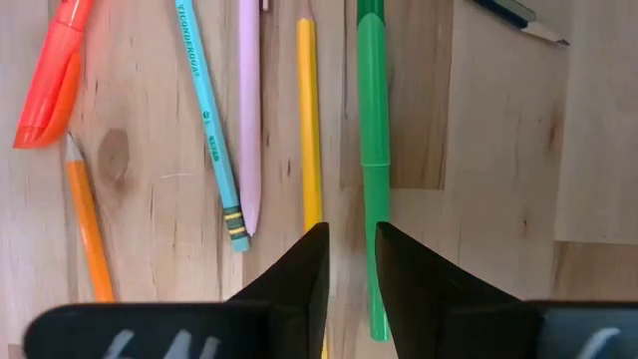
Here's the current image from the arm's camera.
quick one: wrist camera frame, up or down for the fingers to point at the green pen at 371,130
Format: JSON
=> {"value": "up"}
